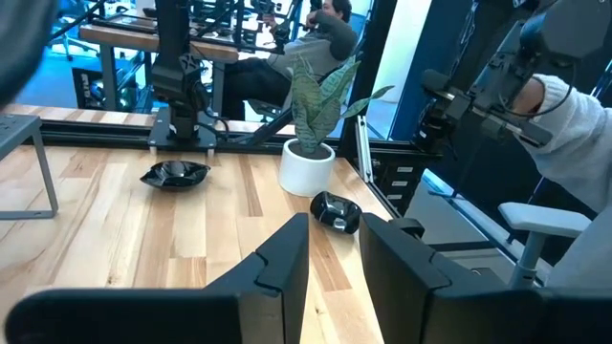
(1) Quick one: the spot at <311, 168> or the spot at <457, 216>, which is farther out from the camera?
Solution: the spot at <457, 216>
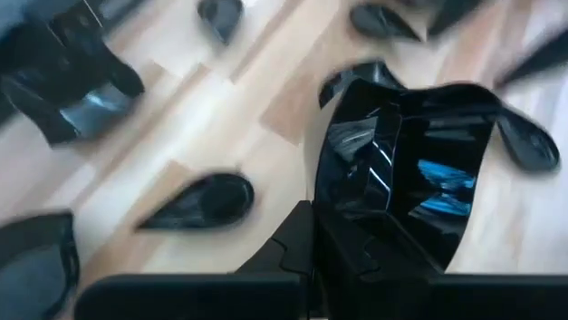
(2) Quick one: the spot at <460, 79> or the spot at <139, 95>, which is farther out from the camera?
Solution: the spot at <460, 79>
